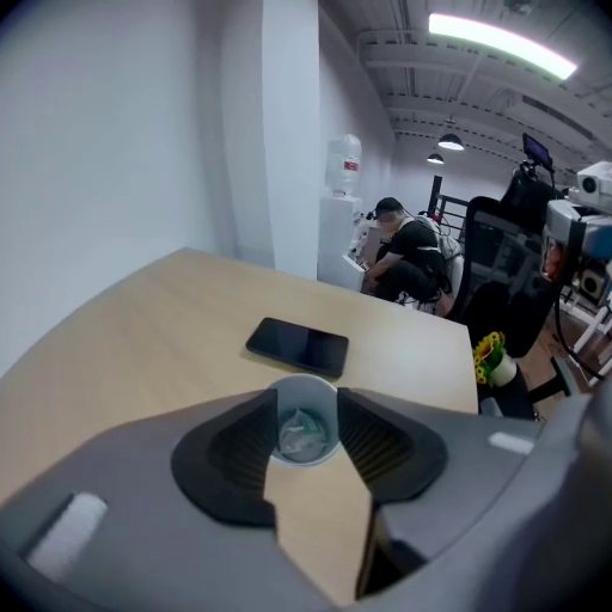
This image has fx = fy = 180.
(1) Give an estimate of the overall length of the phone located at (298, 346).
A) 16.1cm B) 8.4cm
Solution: A)
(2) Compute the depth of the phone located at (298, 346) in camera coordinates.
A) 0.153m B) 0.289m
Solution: B)
